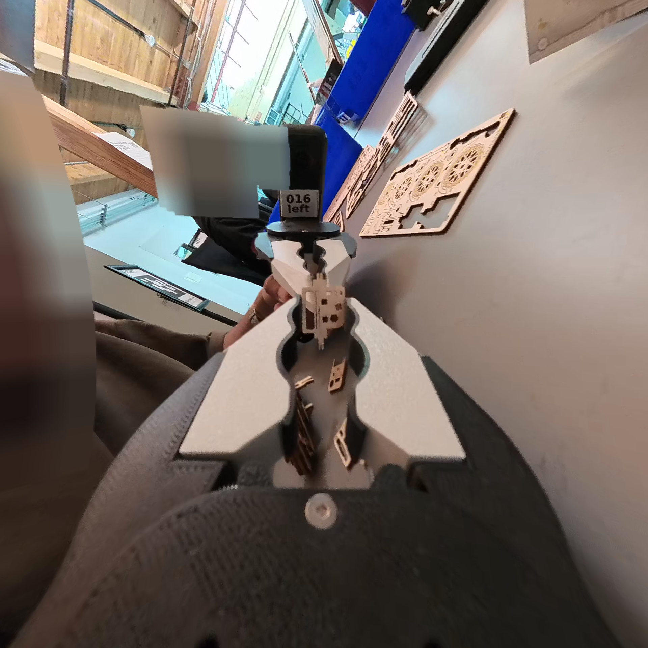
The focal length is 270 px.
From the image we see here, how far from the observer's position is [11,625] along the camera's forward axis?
0.20 meters

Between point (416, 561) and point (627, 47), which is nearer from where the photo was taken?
point (416, 561)

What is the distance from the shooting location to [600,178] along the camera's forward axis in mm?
115

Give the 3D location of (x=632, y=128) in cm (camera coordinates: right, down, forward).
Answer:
(12.7, -8.1, 11.2)

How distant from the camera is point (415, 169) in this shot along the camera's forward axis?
279 mm

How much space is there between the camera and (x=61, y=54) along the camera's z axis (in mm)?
2700

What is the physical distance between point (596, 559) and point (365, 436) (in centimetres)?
7.1

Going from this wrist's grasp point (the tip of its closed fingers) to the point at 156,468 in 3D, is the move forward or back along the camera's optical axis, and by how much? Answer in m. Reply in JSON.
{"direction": "back", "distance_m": 0.092}

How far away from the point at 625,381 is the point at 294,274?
0.525 feet

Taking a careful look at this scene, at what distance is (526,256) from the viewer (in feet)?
0.43

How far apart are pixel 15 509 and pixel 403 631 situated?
0.35 meters

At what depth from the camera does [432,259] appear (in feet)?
0.64

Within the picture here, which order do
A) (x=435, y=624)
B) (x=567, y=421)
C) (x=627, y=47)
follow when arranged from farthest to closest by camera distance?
(x=627, y=47) → (x=567, y=421) → (x=435, y=624)

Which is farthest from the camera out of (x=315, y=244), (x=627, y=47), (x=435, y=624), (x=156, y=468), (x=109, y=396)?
(x=109, y=396)

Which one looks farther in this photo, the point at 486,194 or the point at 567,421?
the point at 486,194

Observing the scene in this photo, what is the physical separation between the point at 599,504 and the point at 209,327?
445.9cm

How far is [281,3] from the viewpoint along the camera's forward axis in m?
4.43

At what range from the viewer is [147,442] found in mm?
65

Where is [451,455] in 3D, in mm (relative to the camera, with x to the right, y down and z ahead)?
(30, 31, 64)

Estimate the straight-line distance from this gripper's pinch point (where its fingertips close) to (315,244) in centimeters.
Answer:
9.3

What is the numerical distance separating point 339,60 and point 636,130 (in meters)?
1.15

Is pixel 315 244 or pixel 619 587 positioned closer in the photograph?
pixel 619 587

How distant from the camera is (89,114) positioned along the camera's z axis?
3.64 m

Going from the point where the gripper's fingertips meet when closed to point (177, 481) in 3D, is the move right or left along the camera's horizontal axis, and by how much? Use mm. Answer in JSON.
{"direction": "left", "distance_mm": 31}

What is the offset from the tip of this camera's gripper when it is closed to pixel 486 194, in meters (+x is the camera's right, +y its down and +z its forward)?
(0.104, -0.068, 0.021)

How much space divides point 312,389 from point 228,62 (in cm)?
700.0

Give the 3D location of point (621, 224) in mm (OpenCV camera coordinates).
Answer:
(110, -37, 101)
